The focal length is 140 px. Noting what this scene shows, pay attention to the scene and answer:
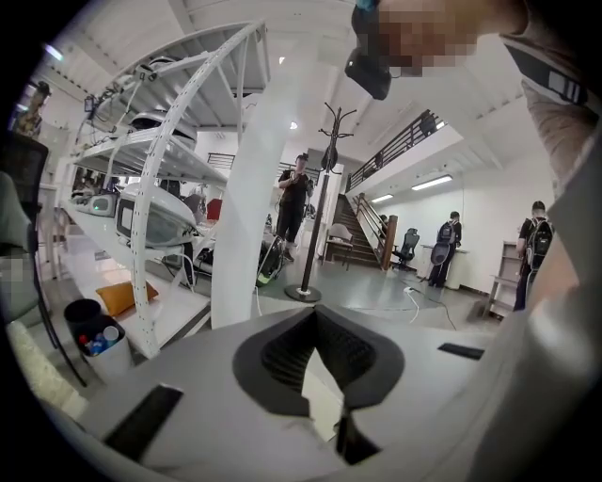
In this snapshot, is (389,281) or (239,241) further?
(389,281)

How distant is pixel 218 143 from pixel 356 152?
6.196m

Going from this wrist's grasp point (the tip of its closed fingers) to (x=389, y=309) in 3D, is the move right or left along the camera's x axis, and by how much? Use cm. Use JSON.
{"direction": "right", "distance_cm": 63.4}

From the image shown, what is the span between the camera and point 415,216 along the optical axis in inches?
122.44

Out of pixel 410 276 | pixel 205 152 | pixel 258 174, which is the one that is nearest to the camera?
pixel 258 174

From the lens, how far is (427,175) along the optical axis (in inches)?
95.86

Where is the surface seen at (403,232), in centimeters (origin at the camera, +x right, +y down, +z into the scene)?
(263.4, -17.2, 345.8)

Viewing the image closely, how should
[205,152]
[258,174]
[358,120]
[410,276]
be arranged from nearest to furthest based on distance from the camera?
1. [258,174]
2. [410,276]
3. [358,120]
4. [205,152]

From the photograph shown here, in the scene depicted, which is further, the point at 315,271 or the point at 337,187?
the point at 337,187

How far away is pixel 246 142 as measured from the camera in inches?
25.30

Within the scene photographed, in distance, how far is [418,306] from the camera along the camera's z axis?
1.021 m

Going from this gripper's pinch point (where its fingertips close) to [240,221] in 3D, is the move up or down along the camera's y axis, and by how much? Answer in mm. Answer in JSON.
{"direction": "up", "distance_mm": 143}

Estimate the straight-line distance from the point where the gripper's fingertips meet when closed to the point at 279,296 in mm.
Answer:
883

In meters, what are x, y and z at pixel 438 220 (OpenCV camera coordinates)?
(2.903, -0.408, 2.445)

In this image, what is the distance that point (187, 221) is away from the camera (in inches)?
20.31

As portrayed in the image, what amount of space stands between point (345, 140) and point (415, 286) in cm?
606.7

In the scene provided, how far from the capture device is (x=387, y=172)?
3061mm

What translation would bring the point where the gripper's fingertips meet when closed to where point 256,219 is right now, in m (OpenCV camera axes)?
(-0.284, -0.160, 0.637)

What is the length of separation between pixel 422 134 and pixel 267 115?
3.420m

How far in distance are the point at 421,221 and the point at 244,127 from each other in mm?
3879

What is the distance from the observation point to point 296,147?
5737 millimetres

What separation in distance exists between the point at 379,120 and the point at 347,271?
533.4 cm

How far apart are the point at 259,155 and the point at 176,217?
497mm

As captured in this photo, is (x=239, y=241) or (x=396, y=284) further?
(x=396, y=284)

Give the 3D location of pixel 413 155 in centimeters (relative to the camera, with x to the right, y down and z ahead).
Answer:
(213.1, -167.4, 220.1)

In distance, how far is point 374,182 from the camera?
357.8cm

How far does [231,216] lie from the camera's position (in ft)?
2.188
